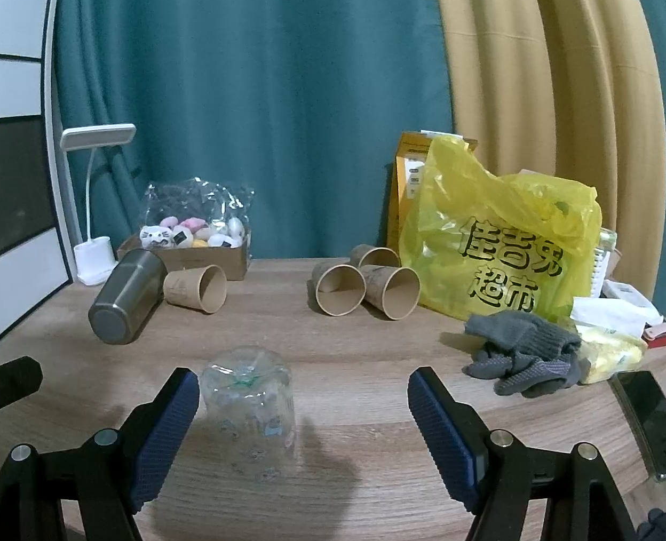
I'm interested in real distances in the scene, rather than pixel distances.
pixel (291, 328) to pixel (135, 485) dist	0.38 metres
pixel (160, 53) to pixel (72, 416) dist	0.64 metres
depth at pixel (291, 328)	0.44 metres
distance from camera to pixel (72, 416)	0.24 metres
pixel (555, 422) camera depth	0.26 metres
